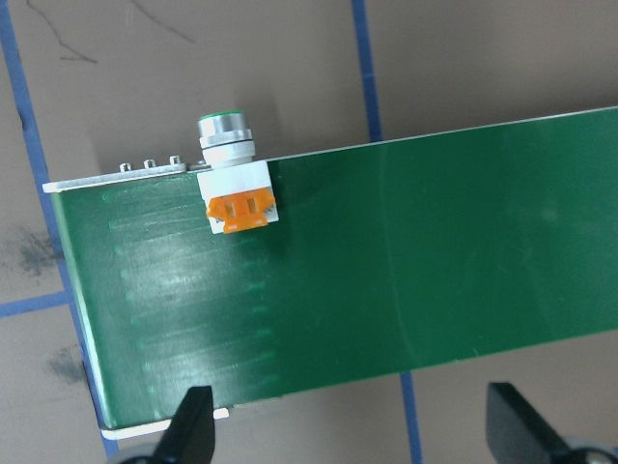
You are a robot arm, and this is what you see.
Question: Tell me how far it is between the button at (234, 180) and the spot at (158, 389).
(a) 0.647 m
(b) 0.138 m
(c) 0.064 m
(d) 0.299 m
Answer: b

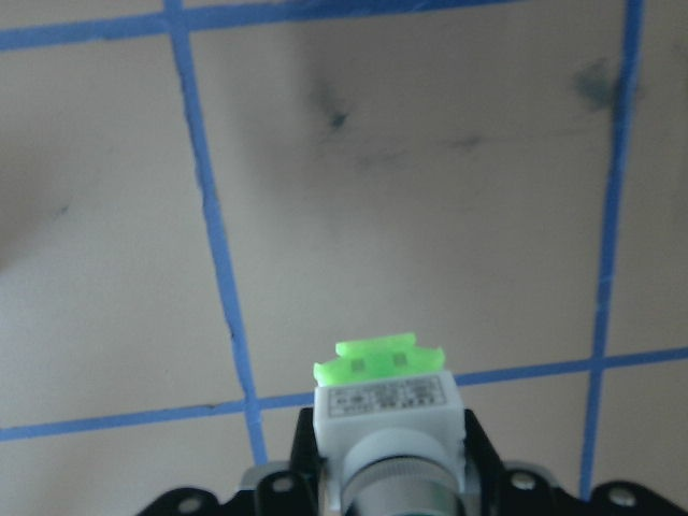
Question: Tell me how far it is between the button at (389, 414) and the spot at (423, 260).
(a) 0.358 m
(b) 0.189 m
Answer: b

